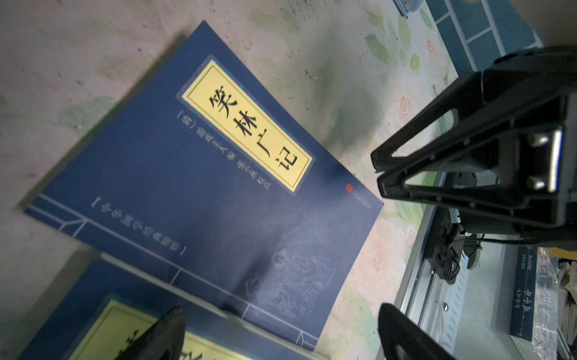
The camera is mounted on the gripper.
So how far away from us is the spot at pixel (180, 147) in this picture?
Answer:
Roughly 12.0 centimetres.
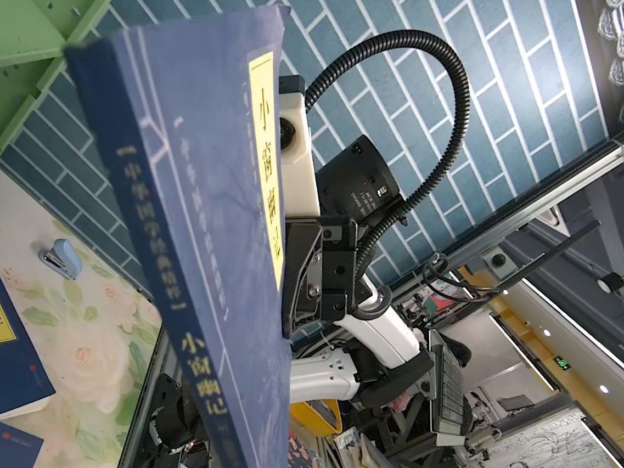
So how far away from us is the spot at pixel (292, 257) in this picture?
Answer:
Roughly 23.0 centimetres.
